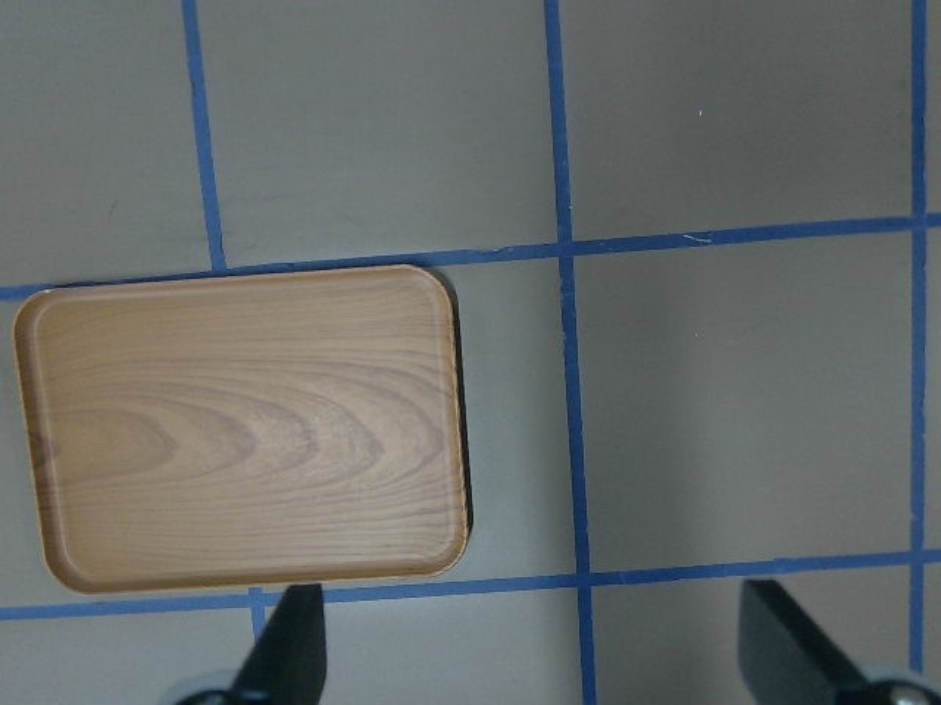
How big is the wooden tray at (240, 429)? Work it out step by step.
True span ≈ 31.1 cm
Opposite edges: (32, 445), (459, 417)
Span in pixels = sqrt((459 - 32)^2 + (445 - 417)^2) = 428 px
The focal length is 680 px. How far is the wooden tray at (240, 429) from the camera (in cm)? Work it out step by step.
Depth = focal length * true span / span in pixels = 680 * 31.1 / 428 = 49.4 cm
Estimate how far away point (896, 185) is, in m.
0.466
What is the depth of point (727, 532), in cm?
49.6
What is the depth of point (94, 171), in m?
0.475
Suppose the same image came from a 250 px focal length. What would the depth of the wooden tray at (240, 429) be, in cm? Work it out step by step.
Depth = focal length * true span / span in pixels = 250 * 31.1 / 428 = 18.2 cm
